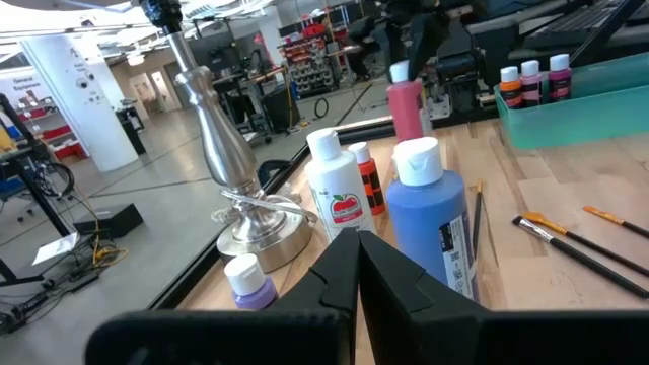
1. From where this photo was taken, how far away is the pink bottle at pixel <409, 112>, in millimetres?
455 millimetres
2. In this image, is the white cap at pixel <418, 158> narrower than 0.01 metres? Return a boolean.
false
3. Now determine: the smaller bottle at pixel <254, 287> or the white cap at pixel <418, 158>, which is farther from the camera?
the smaller bottle
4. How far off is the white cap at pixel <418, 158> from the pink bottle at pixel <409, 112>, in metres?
0.266 metres
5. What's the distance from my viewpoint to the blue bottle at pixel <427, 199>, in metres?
0.208 metres
